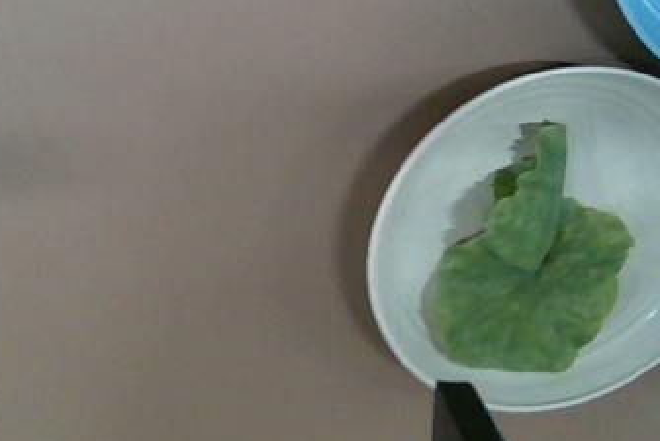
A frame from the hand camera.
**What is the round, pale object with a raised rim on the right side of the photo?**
A plate or shallow bowl

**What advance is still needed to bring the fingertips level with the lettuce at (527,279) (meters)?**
0.240 metres along the approach axis.

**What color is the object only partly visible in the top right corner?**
The object in the top right corner is blue.

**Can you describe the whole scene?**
A green, leafy item that looks like lettuce rests in a white, round dish on a plain brownish surface. Part of a blue object shows in the top right corner, and a dark piece, probably the gripper's, pokes in at the bottom edge. The left side of the surface is empty.

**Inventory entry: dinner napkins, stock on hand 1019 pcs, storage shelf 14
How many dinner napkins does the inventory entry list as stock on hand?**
The entry lists 1019 pcs of dinner napkins on hand.

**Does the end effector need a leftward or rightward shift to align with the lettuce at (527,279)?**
Should be right.

